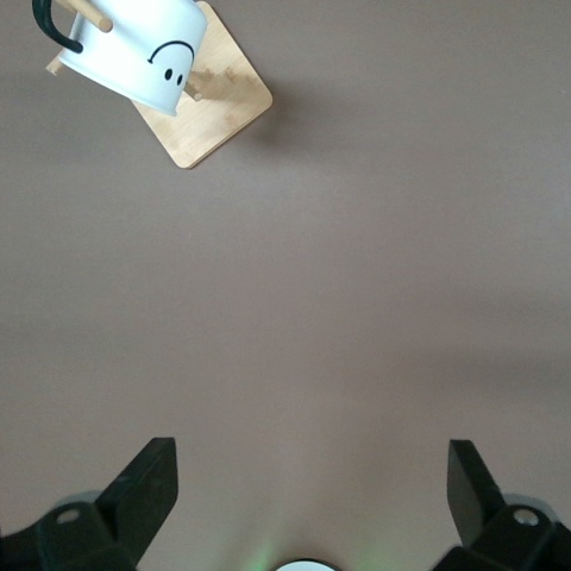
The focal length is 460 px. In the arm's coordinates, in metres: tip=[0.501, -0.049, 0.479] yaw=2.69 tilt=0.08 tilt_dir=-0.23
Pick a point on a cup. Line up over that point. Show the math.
Cup: at (137, 54)
Spot straight below the gripper: (360, 298)
Offset right in the picture ≈ -0.146 m
Offset up in the picture ≈ 0.218 m
Picture right, in the arm's axes = (cos(yaw), sin(yaw)) = (cos(2.69), sin(2.69)) = (-0.900, 0.436)
Picture up, in the arm's axes = (-sin(yaw), cos(yaw)) = (-0.436, -0.900)
Move = offset right × picture right + offset up × picture up = -0.146 × (-0.900, 0.436) + 0.218 × (-0.436, -0.900) = (0.036, -0.260) m
Goal = tip + move = (0.501, -0.049) + (0.036, -0.260) = (0.537, -0.309) m
Length of the move = √(0.036² + (-0.260)²) = 0.262 m
Lined up before moving (within 0.02 m)? 0.262 ≥ 0.02, so no
